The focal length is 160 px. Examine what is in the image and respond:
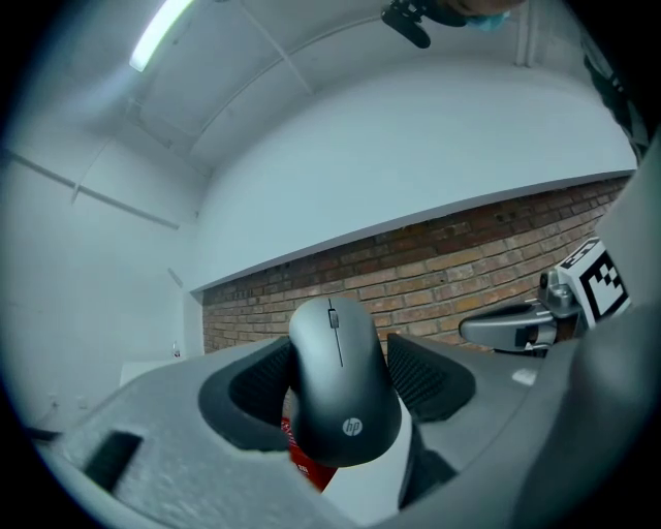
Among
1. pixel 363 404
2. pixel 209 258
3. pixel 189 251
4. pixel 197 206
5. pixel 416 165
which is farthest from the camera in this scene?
pixel 197 206

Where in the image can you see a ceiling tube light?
(161,30)

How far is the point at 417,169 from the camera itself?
1.721 feet

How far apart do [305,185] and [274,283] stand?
0.581 m

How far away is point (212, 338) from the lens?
3.618 feet

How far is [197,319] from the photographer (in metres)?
1.214

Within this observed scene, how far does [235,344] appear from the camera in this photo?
93.8 cm

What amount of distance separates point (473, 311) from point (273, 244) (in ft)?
3.033

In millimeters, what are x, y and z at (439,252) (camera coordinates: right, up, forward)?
(423, 37, 554)

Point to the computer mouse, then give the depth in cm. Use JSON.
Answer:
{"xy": [342, 383], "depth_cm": 7.0}

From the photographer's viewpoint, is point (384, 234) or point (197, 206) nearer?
point (384, 234)

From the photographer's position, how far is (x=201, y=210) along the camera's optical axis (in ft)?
4.881

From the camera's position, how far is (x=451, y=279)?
0.513 m

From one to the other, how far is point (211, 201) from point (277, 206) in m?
1.215

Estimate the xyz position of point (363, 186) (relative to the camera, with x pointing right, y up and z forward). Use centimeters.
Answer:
(12.4, 31.7, 61.2)

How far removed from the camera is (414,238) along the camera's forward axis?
1.999 feet

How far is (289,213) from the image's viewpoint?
761mm

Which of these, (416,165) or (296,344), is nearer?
(296,344)

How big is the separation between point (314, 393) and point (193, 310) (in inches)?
72.28
